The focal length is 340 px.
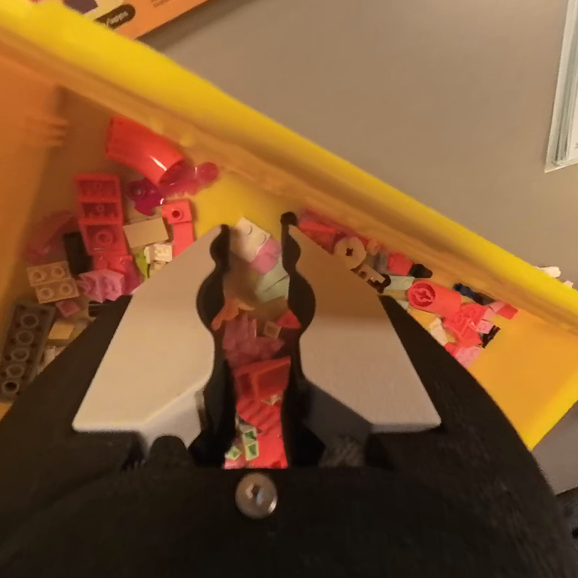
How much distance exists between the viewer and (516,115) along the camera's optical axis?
0.172m

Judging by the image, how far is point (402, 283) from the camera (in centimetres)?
19.0

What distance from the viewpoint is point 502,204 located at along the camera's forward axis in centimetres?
19.4

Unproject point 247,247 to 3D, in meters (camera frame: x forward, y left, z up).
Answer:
(0.155, 0.020, 0.020)

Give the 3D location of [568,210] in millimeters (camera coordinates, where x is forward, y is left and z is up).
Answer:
(210, -160, 47)

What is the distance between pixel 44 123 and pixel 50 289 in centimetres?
6.8

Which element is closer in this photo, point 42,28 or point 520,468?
point 42,28

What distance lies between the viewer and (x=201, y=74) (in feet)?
0.401

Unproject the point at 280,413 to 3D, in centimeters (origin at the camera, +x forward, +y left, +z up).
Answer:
(19.9, 0.6, -7.0)

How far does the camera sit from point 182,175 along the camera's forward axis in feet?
0.430

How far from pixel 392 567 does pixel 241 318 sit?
0.421ft

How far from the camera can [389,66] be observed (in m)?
0.143

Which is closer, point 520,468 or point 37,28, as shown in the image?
point 37,28

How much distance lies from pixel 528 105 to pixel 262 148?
0.612 ft

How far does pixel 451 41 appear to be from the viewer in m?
0.146

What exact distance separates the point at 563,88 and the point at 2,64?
0.230 m

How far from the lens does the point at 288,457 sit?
0.720 feet

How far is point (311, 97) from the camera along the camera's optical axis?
139 mm

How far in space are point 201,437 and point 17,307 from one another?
10.8 cm

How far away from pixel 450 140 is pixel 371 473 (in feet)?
0.535
